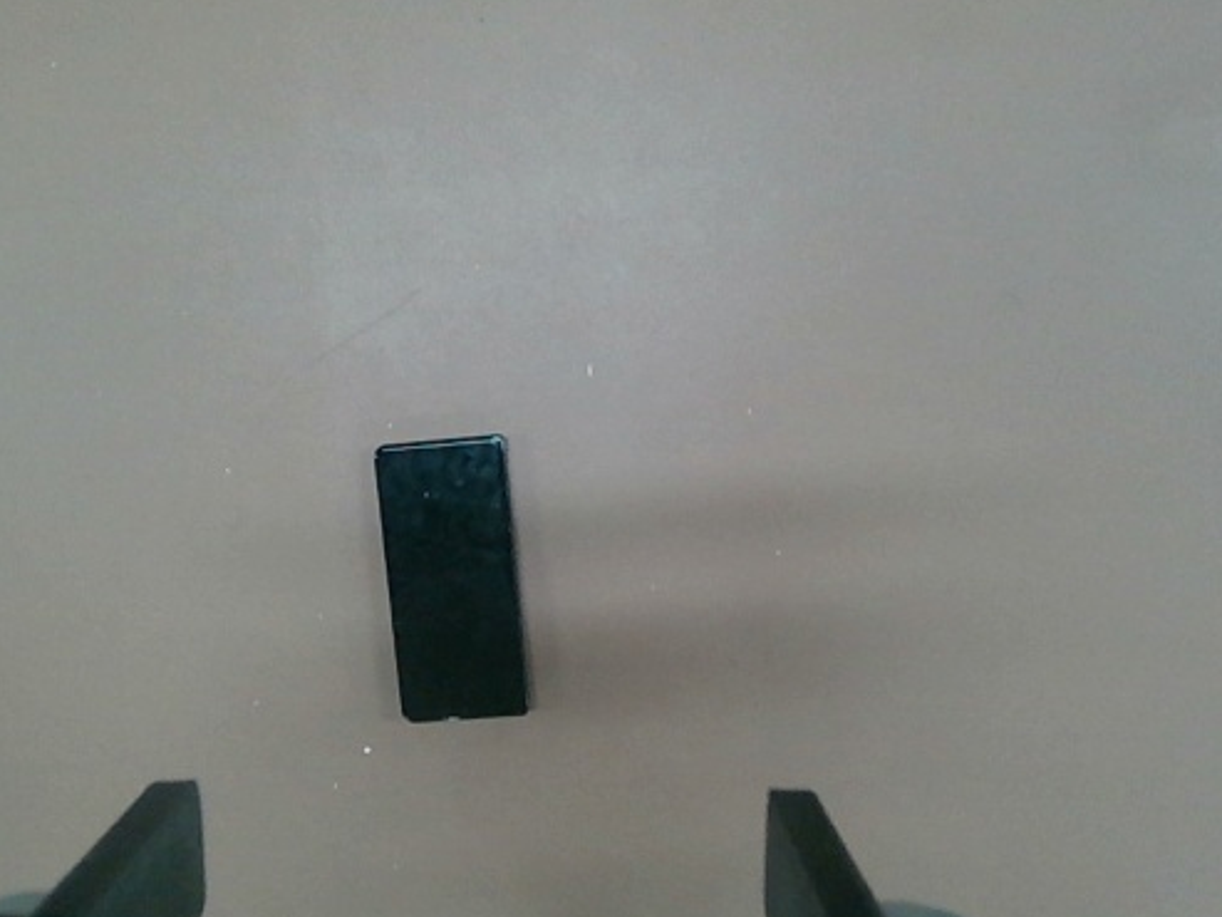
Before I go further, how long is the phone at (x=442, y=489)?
15.5 cm.
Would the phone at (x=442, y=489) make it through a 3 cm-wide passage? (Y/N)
N.
